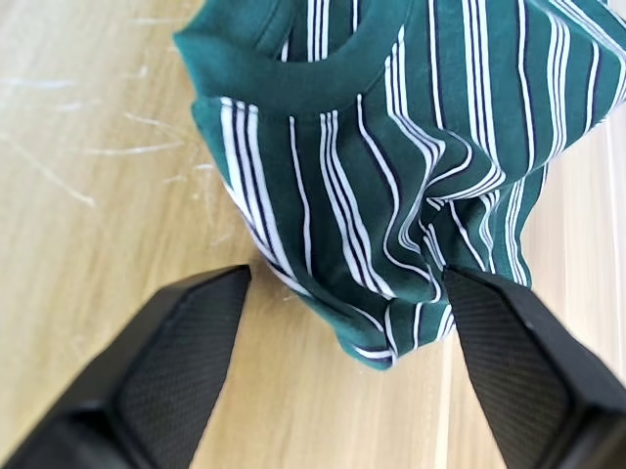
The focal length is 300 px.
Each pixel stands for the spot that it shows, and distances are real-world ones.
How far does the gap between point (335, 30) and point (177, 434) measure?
135 mm

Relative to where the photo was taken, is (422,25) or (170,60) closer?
(170,60)

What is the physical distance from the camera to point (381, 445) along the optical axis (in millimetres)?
126

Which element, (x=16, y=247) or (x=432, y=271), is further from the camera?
(x=432, y=271)

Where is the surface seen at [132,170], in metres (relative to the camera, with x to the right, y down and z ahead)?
(-0.055, -0.023, 0.086)

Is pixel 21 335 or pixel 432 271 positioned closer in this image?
pixel 21 335

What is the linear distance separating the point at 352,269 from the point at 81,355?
0.084 m

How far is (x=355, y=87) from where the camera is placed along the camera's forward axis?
11.4cm

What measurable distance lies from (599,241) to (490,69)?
10.21 inches

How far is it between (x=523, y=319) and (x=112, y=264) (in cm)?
10.2

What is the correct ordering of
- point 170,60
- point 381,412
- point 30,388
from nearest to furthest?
1. point 30,388
2. point 170,60
3. point 381,412

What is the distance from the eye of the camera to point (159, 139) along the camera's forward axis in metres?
0.090

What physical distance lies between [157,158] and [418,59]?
0.375 feet

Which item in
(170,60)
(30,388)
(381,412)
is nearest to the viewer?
(30,388)

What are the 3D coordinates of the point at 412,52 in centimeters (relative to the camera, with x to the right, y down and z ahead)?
(3.9, -8.6, 12.8)

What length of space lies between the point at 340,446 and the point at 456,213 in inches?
4.56

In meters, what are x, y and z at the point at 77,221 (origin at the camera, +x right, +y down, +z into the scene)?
(-0.065, -0.008, 0.079)

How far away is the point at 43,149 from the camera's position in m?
0.076

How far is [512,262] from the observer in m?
0.178

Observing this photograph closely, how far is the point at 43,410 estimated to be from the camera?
7.0 cm

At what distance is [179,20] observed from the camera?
0.093 m

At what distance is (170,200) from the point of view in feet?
0.296

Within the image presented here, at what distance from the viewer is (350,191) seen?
0.358ft
